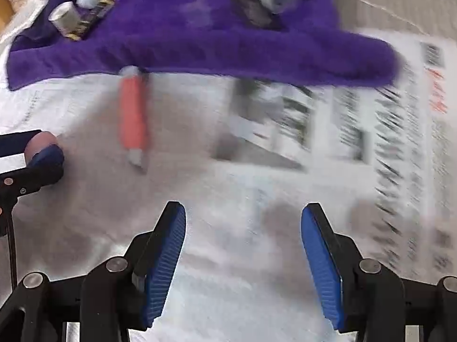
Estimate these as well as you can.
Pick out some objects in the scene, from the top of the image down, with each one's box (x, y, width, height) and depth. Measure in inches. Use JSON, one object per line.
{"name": "white tape roll", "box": [49, 1, 32, 34], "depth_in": 10.2}
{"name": "red utility knife", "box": [119, 66, 30, 107], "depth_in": 7.6}

